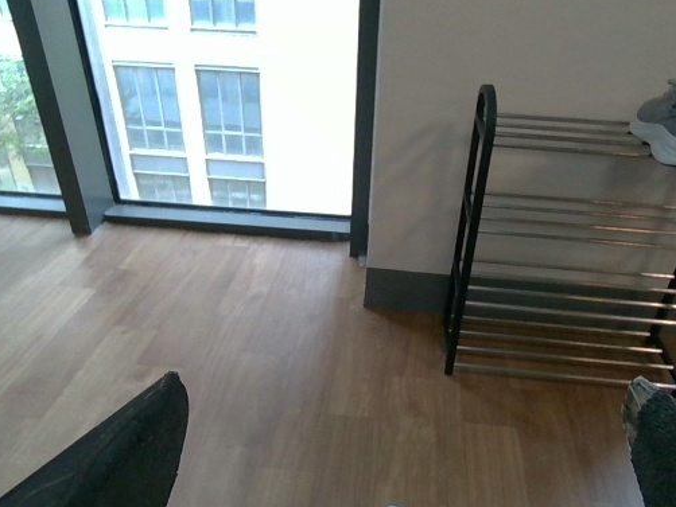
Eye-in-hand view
**Could you estimate how far pixel <140, 194> is from the camera?**
It's about 1.82m away.

**Which sits in front relative to the camera, pixel <41, 151> or pixel <463, 445>?**
Pixel <463, 445>, I think.

**Need to know how much deeper pixel <92, 205> is than pixel <618, 202>.**
Something like 0.56m.

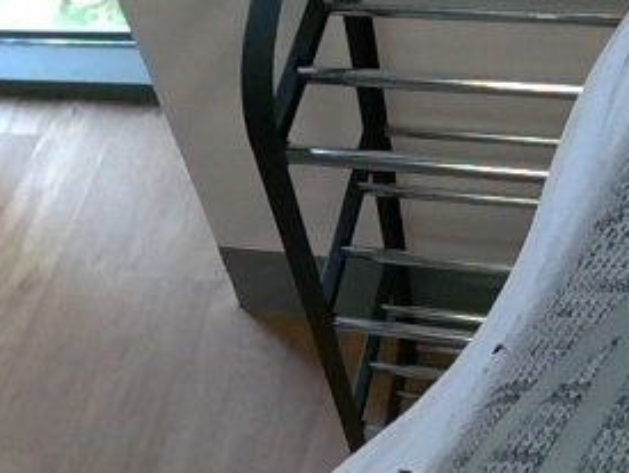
**Could you estimate how far pixel <120, 334> is from the camera?**
It's about 1.00m away.

**Which sits in front relative to the camera, pixel <586, 446> or pixel <289, 439>?**
Pixel <586, 446>, I think.

**Need to know how much deeper pixel <147, 348> is than pixel <497, 428>.**
Something like 0.89m.

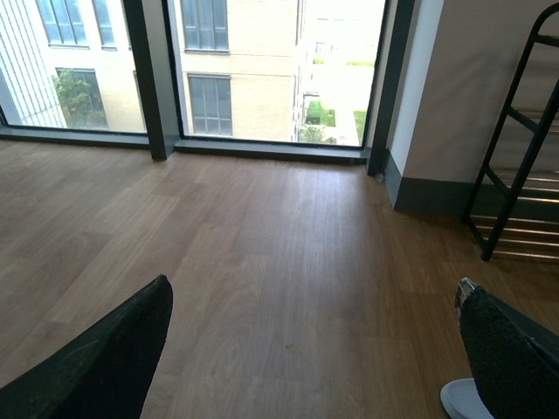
**Could you estimate how far pixel <382, 49> is from the camera?**
It's about 1.20m away.

**Which sits in front relative to the camera, pixel <372, 78> or the rack at <515, 183>?**
The rack at <515, 183>, I think.

**Need to know how much deeper pixel <313, 168> is than pixel <166, 300>.**
Something like 1.25m.

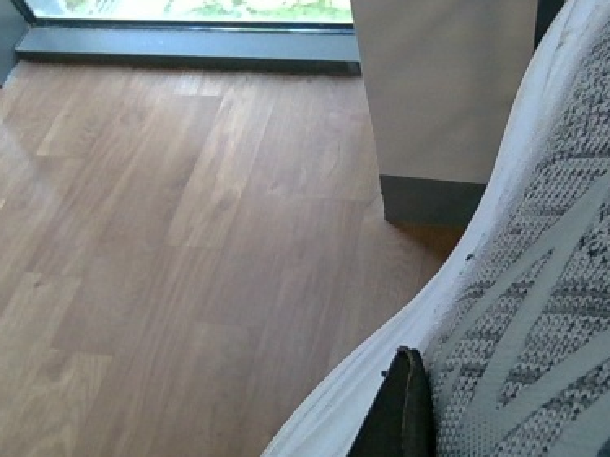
**Could you estimate how far pixel <163, 264> is from the camera?**
It's about 1.02m away.

**Which sits in front relative to the camera, pixel <500, 236> or pixel <239, 142>?**
Pixel <500, 236>, I think.

**Need to know how much deeper pixel <43, 210> is than pixel <17, 456>.**
Something like 0.27m.

